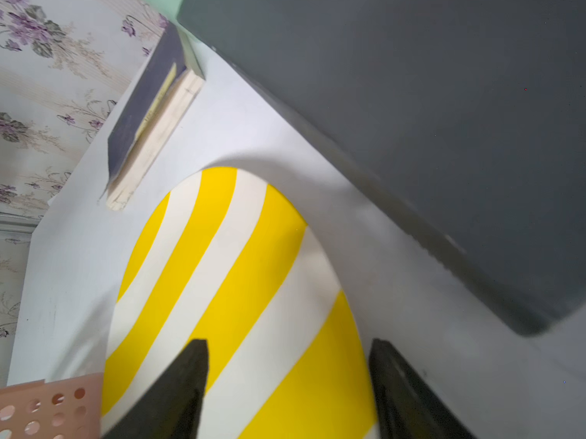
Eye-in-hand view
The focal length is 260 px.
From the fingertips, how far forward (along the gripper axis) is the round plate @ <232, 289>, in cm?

Around 5.7 centimeters to go.

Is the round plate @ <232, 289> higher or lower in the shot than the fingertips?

The round plate @ <232, 289> is higher in the shot.

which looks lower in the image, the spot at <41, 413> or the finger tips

The spot at <41, 413> is lower in the image.

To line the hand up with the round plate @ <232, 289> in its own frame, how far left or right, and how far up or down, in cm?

You'd move 3.3 centimeters left and 2.5 centimeters down.

